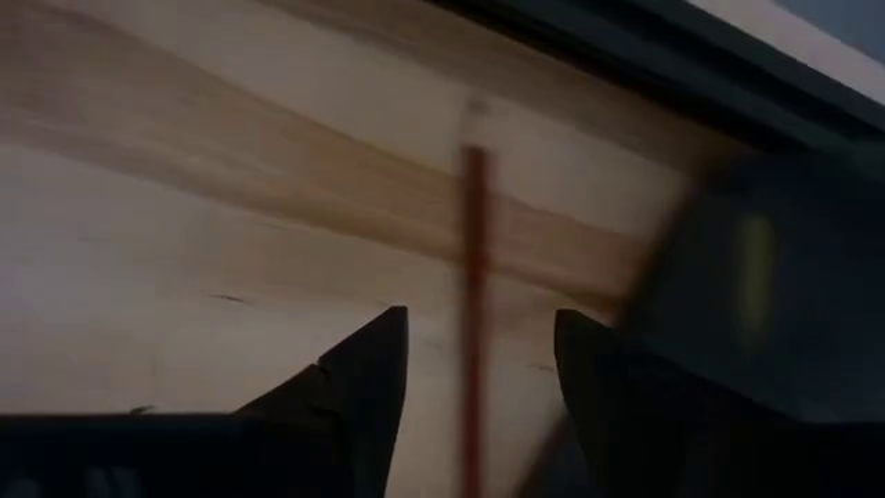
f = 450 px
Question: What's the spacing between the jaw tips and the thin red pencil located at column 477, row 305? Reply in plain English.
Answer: The thin red pencil located at column 477, row 305 is 3.3 centimetres away.

